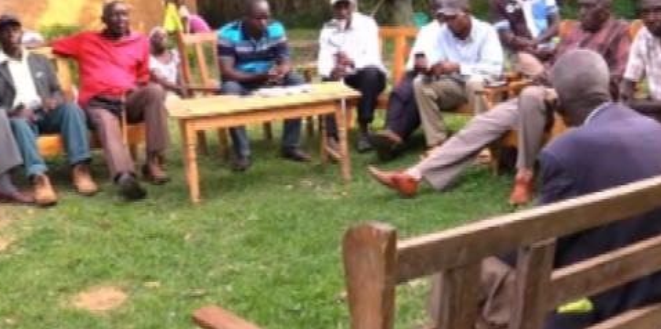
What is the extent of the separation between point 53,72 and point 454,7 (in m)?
2.94

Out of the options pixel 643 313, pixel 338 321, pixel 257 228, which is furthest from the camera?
pixel 257 228

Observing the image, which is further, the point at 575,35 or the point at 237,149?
the point at 237,149

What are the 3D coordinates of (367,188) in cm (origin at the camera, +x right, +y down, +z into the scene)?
(25, 16, 673)

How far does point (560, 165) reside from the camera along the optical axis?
112 inches

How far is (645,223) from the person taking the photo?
9.32ft

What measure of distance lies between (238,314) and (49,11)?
10.0m

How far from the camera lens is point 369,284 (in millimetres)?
2095

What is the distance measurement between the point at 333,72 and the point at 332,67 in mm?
62

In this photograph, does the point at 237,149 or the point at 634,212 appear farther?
the point at 237,149

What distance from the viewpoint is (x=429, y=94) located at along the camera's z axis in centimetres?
714

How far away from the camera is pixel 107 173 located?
25.0 feet

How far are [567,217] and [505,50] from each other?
233 inches

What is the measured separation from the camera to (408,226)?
224 inches

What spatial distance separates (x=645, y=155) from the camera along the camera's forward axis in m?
2.88

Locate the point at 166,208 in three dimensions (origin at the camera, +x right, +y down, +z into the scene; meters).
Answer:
(-1.07, 0.28, 6.53)

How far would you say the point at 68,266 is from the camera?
5.37 meters

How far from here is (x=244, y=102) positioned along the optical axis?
22.1 ft

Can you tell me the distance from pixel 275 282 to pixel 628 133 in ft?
7.78

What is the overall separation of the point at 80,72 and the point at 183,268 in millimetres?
2638

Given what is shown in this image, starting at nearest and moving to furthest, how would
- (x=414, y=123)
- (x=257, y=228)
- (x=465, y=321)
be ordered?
(x=465, y=321)
(x=257, y=228)
(x=414, y=123)

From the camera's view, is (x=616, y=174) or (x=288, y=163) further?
(x=288, y=163)

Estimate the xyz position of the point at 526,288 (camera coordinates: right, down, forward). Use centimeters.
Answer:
(47, 30, 240)
